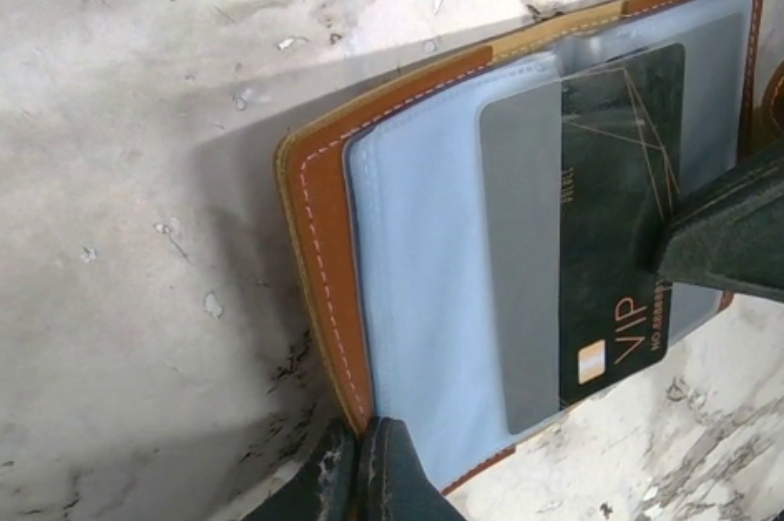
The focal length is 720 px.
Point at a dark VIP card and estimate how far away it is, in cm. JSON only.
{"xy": [618, 151], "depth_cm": 16.4}
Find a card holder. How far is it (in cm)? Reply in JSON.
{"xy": [379, 170], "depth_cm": 12.5}
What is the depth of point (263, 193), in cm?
12.9
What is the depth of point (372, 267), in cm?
13.0
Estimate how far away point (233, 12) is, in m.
0.115
